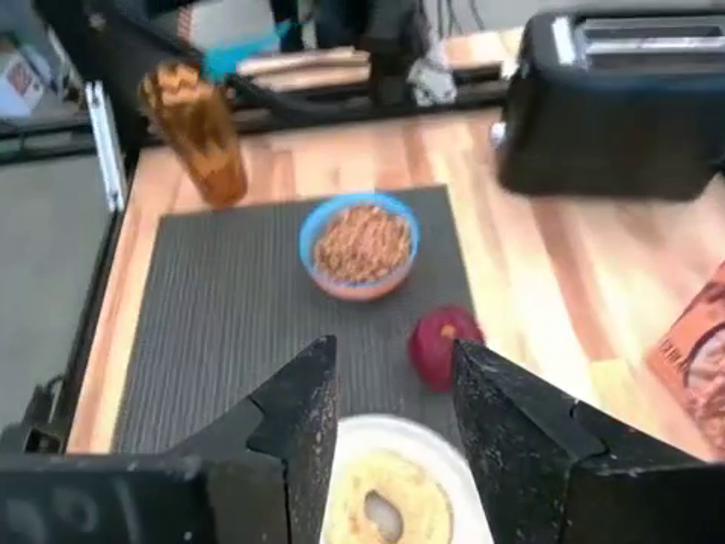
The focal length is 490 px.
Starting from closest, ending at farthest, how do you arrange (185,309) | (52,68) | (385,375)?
(385,375)
(185,309)
(52,68)

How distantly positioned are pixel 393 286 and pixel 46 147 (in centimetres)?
57.5

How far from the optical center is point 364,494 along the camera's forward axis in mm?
402

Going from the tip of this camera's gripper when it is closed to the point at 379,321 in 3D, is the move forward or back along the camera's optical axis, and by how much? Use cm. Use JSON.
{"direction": "forward", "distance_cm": 40.8}

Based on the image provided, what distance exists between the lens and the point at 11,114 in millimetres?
2438

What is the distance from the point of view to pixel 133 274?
0.579 meters

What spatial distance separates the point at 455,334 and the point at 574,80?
27.4 cm

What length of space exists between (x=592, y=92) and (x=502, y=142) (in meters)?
0.129

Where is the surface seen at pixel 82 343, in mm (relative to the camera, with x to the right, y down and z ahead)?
(-309, 79, 525)

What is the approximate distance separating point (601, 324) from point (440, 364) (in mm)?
198

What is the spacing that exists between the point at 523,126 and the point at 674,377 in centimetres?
28.7

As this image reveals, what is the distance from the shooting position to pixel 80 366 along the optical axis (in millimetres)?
510

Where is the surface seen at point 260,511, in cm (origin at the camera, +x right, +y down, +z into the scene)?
(-1.0, 2.4, 4.7)

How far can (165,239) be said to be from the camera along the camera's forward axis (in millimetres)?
608

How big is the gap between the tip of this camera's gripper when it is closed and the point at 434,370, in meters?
0.321

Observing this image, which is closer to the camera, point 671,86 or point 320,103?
point 671,86

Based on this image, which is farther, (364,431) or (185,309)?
(185,309)

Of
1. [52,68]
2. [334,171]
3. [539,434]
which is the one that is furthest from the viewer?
[52,68]

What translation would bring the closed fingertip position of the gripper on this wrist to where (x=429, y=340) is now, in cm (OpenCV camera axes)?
(4.9, 3.9, 30.6)

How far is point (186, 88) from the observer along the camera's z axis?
521 millimetres

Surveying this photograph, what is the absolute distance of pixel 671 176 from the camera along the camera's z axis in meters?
0.547

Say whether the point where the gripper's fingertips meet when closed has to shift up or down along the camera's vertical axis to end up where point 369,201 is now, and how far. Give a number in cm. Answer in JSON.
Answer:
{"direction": "up", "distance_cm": 9.7}

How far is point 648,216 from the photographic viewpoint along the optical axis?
1.884 feet

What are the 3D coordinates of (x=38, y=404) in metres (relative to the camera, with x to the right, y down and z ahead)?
(-0.309, 0.126, 0.451)

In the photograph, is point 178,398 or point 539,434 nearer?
point 539,434

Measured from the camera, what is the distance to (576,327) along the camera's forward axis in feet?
1.635

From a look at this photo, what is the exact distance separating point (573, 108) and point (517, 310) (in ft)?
0.692
